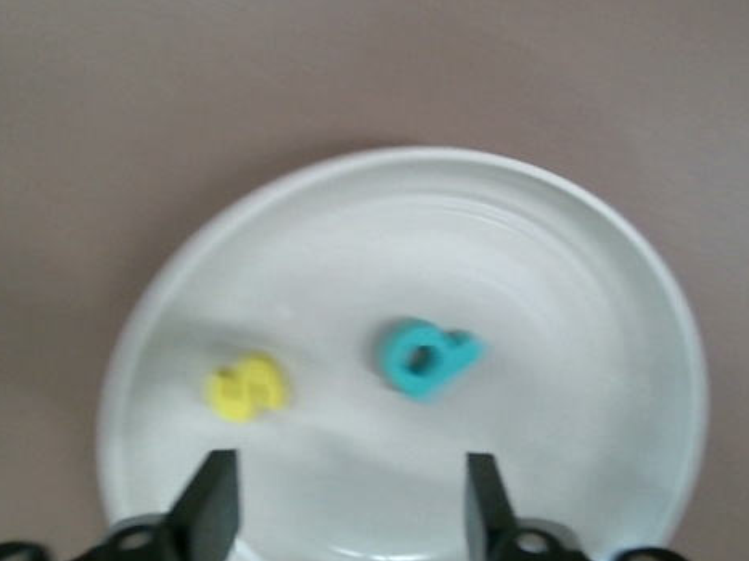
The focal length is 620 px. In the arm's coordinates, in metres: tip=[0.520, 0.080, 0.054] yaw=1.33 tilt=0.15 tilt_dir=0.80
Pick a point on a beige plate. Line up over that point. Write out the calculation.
Beige plate: pixel (632, 290)
Going straight down, the gripper lands at: (343, 398)
Offset right in the image ≈ 0.099 m
Offset up in the image ≈ 0.039 m
Image right, in the arm's axes = (cos(yaw), sin(yaw)) = (cos(1.33), sin(1.33)) = (0.238, 0.971)
Image up, in the arm's axes = (-sin(yaw), cos(yaw)) = (-0.971, 0.238)
Move = offset right × image right + offset up × image up = 0.099 × (0.238, 0.971) + 0.039 × (-0.971, 0.238) = (-0.014, 0.105) m
Goal = tip + move = (0.520, 0.080) + (-0.014, 0.105) = (0.506, 0.185) m
Distance to move = √((-0.014)² + 0.105²) = 0.106 m
Already lined up (within 0.02 m)? 0.106 ≥ 0.02, so no
